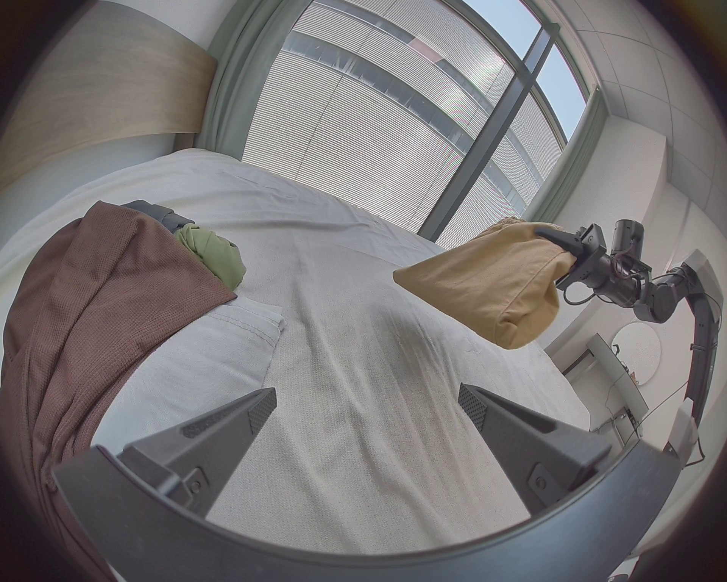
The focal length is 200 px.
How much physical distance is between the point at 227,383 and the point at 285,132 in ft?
3.892

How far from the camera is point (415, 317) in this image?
415 millimetres

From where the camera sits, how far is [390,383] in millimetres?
254

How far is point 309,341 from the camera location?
0.245 meters

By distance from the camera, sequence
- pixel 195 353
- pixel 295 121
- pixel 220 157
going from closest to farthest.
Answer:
pixel 195 353 → pixel 220 157 → pixel 295 121

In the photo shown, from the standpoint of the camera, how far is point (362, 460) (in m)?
0.159

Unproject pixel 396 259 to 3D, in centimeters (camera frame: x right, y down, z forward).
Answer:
(11.1, -10.9, 64.0)

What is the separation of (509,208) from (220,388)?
2.015 metres

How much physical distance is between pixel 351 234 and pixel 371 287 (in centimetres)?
26.4

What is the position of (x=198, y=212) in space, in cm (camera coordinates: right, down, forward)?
(-33.9, -16.4, 31.3)

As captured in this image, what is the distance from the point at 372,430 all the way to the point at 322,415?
59mm

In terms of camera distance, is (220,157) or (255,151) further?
(255,151)

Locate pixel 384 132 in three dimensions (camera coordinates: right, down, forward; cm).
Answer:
(12.6, -92.7, 94.3)

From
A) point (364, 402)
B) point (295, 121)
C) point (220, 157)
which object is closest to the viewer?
point (364, 402)

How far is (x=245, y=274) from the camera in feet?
0.894

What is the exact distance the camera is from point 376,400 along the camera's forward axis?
0.223 m

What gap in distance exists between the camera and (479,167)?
3.603 ft

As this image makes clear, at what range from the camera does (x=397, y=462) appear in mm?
169

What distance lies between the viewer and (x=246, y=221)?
1.223ft

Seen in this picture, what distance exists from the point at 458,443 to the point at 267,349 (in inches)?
11.02

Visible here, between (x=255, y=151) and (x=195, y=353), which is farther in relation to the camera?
(x=255, y=151)

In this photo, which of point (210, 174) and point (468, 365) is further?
point (210, 174)

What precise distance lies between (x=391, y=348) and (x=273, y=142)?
1.160 meters
